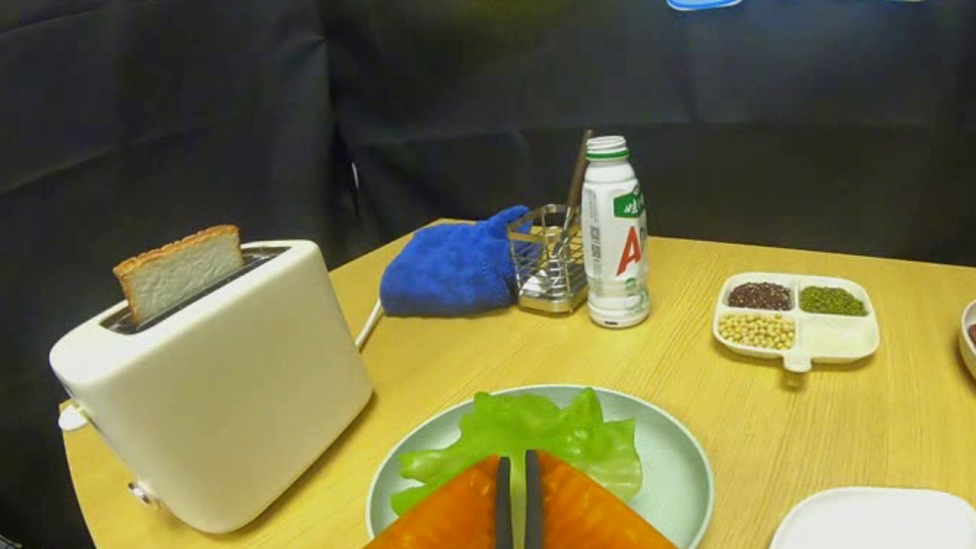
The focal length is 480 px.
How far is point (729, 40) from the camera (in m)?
0.51
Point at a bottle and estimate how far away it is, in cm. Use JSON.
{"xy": [615, 234], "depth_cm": 43.7}
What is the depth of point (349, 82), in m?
0.97
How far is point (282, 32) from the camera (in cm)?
89.3
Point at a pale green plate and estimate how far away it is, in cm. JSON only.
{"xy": [681, 485], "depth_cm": 24.9}
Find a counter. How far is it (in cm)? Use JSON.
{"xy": [890, 427], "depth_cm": 25.7}
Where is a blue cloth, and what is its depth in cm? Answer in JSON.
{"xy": [452, 269], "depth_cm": 53.8}
